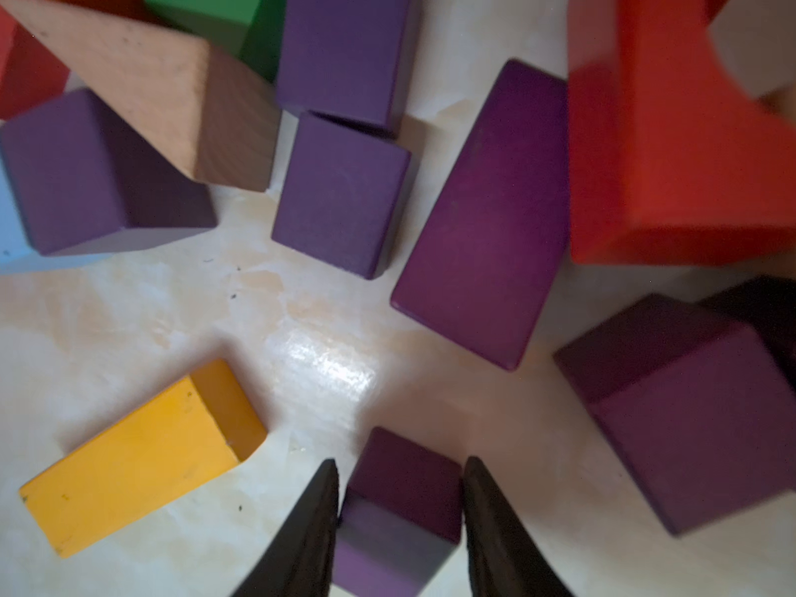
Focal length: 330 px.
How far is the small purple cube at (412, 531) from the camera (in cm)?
7.8
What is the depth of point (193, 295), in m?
0.109
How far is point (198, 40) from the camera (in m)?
0.067
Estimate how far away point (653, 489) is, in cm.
6.3
